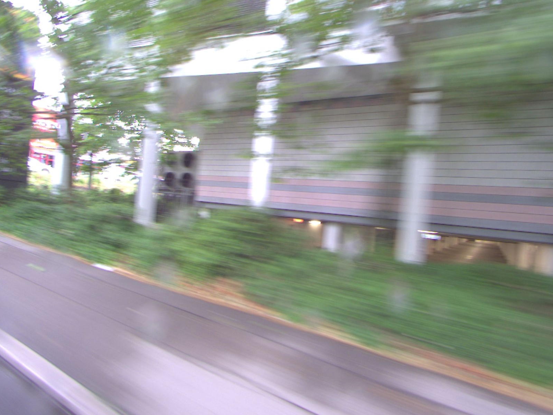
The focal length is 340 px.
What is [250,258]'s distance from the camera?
5.62m

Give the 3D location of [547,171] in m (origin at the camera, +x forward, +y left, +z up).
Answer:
(9.74, -7.90, 1.00)

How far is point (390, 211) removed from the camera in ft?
16.9

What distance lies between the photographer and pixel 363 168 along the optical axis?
11.8 ft

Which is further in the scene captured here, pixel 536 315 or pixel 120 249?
pixel 120 249

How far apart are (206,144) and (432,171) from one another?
10713 millimetres

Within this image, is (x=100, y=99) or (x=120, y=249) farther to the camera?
(x=100, y=99)

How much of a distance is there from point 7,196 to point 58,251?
5787 mm

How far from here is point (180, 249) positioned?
5828 mm

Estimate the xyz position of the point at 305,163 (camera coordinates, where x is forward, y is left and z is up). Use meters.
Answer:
(14.14, -1.22, 1.76)

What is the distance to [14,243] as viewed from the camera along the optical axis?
24.3 feet

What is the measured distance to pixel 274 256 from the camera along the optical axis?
18.7 feet

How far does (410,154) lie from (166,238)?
15.4 ft

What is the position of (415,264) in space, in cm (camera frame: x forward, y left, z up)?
(953, -394, -154)

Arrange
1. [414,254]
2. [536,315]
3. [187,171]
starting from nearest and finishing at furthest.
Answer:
1. [536,315]
2. [414,254]
3. [187,171]

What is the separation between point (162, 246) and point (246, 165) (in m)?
9.92

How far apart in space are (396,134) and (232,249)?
3.03 m

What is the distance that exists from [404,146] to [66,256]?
252 inches

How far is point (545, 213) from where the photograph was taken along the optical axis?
9740 millimetres

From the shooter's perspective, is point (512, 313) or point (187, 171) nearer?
point (512, 313)

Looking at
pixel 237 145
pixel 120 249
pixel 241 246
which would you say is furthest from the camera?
pixel 237 145

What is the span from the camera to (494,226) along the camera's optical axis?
34.1ft

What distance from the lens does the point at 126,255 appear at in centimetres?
656
